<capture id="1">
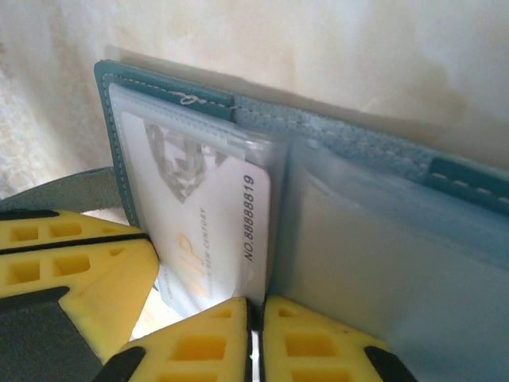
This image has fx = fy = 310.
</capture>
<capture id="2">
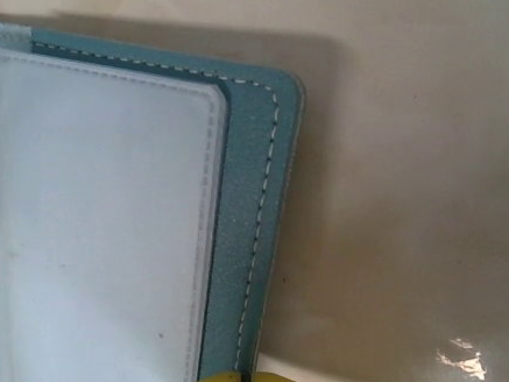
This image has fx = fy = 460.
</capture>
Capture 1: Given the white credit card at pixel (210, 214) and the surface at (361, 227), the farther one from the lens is the white credit card at pixel (210, 214).
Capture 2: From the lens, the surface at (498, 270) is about 8.2cm away.
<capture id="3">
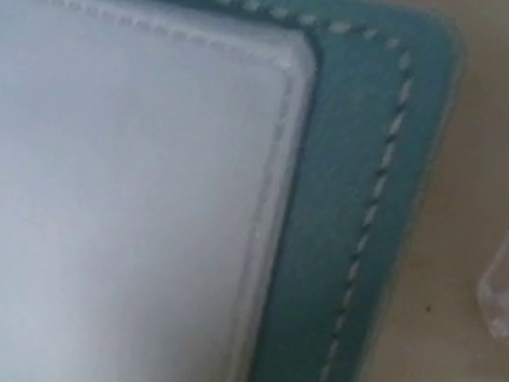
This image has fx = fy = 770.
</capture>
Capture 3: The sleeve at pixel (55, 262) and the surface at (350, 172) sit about 3.7cm from each other.
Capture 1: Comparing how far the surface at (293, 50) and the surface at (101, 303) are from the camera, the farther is the surface at (101, 303).
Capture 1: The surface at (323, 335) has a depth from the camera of 6.9cm.
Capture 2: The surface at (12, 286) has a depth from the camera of 11.5cm.
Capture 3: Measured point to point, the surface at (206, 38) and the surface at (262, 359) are 3.7cm apart.
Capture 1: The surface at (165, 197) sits 9.5cm from the camera.
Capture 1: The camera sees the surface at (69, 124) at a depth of 14.3cm.
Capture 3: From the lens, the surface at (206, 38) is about 8.1cm away.
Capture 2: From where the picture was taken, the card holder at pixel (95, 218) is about 9.8cm away.
